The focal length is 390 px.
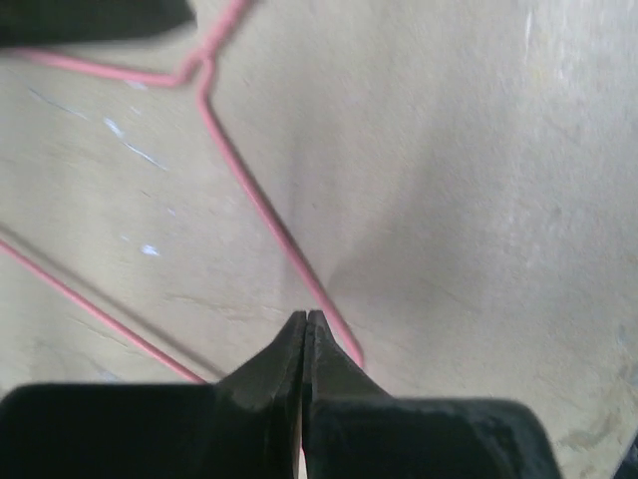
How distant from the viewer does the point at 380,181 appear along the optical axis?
0.473 ft

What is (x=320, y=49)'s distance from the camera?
130mm

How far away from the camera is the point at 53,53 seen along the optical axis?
14.2cm

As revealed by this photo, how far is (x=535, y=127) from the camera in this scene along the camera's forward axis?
0.13 meters

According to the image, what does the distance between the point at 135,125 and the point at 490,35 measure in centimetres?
13.0

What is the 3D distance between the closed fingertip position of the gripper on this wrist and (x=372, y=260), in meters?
0.03

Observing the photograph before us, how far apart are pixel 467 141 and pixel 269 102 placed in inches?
2.80

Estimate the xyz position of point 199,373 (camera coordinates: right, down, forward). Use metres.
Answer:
(-0.062, 0.065, 0.192)

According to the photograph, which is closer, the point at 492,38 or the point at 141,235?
the point at 492,38

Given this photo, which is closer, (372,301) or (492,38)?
(492,38)

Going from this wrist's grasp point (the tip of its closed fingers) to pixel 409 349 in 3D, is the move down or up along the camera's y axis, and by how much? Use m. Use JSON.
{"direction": "down", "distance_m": 0.022}

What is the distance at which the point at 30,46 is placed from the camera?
14.2cm

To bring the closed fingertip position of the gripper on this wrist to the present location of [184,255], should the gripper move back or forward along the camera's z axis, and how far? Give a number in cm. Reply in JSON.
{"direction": "forward", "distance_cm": 1.9}

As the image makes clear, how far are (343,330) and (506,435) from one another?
5.62 inches

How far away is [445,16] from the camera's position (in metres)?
0.12

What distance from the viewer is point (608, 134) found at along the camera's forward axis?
0.421 ft

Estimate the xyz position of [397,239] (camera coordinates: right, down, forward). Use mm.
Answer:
(29, -1, 152)

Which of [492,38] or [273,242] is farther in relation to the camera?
[273,242]

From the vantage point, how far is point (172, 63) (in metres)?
0.14

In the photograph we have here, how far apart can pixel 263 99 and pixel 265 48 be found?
0.054 feet

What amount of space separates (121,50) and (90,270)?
0.319 ft

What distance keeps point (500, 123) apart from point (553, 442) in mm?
149

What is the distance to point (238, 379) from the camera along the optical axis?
0.243 feet

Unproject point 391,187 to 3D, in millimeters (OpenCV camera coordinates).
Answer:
(25, -21, 144)

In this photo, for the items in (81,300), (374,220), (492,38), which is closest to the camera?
(492,38)

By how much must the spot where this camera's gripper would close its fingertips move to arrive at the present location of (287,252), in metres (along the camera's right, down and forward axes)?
(-0.007, -0.021, 0.012)

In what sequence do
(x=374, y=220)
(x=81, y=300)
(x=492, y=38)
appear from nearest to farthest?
(x=492, y=38) < (x=374, y=220) < (x=81, y=300)
